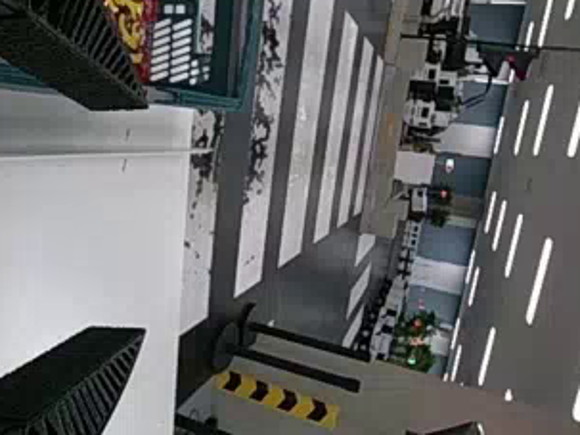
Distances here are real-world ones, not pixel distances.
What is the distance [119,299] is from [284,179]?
8.554 ft

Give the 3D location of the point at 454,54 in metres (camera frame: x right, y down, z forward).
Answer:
(3.563, -3.528, 8.900)

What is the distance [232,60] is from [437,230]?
14.353 metres

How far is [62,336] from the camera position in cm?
47.4

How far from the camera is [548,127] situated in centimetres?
695.2

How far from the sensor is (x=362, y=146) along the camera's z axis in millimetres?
5629

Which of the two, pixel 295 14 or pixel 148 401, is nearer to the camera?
pixel 148 401

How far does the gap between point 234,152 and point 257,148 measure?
0.298m

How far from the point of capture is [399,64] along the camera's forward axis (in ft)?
20.273

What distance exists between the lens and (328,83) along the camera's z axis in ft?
12.039

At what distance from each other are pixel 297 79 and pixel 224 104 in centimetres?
273.3

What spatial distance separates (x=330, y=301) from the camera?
18.488ft

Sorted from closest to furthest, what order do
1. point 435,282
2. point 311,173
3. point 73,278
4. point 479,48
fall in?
point 73,278, point 311,173, point 479,48, point 435,282

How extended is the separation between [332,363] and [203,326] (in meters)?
1.118

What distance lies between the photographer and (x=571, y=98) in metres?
5.908

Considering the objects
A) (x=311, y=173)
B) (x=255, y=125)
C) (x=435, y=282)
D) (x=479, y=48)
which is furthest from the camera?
(x=435, y=282)

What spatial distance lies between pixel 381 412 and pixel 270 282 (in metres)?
1.266

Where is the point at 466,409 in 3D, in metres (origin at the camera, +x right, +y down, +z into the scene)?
(1.120, 1.220, 2.607)

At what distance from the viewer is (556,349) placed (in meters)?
4.607

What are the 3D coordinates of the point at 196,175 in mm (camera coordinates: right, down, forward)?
(-455, -205, 2024)

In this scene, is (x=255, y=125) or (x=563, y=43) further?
(x=563, y=43)

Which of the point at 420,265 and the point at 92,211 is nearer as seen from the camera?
the point at 92,211

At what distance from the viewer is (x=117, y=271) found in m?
0.540
